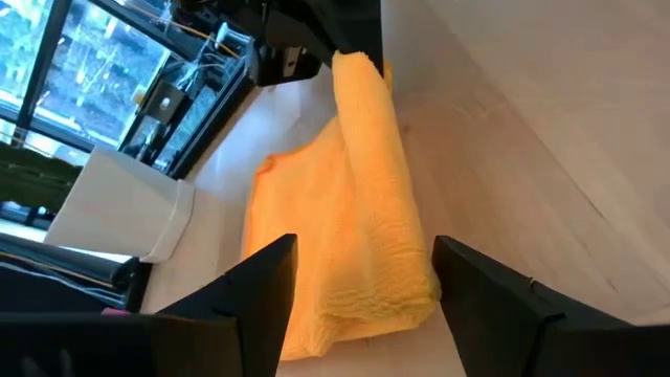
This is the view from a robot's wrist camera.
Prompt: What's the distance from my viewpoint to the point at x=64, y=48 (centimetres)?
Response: 296.8 centimetres

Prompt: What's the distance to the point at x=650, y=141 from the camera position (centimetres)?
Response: 10.3 centimetres

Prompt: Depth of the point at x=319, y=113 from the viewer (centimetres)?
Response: 28.9 centimetres

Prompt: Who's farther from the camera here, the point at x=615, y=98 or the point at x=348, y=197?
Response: The point at x=348, y=197

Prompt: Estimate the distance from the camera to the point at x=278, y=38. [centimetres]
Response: 21.7 centimetres

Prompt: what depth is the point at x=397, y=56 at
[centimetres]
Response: 23.5 centimetres

